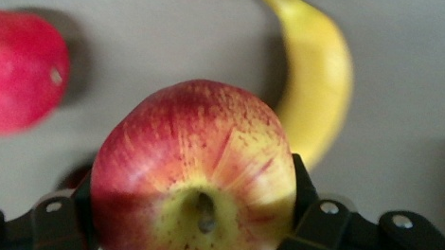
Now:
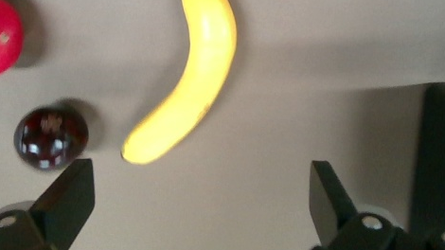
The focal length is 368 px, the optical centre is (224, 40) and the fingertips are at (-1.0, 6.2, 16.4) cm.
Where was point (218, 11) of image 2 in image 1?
[338, 50]
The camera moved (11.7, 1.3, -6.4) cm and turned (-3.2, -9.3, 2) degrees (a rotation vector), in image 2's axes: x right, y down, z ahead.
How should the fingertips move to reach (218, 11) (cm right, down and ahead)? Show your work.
In image 1: (338, 50)
Lens distortion: small
Without the rotation = (338, 50) rotated by (3.2, 9.3, -2) degrees = (408, 24)
Disparity in x = 408 - 218 = 190 px
Pixels from centre = 408 - 224 = 184 px
Depth = (focal length * move right - pixels from centre * move ahead) / disparity = (368 * 11.7 - 184 * (-6.4)) / 190 = (4305.6 - (-1177.6)) / 190 = 5483.2 / 190 = 28.9 cm
Right of the camera = (x - centre x) * depth / focal length = (218 - 224) * 28.9 / 368 = -0.5 cm
Down from the camera = (y - centre y) * depth / focal length = (11 - 40) * 28.9 / 368 = -2.3 cm
From the fingertips = (right, down, depth) - fingertips = (-0.5, -2.3, 28.9) - (-1.0, 6.2, 16.4) = (0.5, -8.5, 12.5) cm
Would closing now pinch that exact spot? no
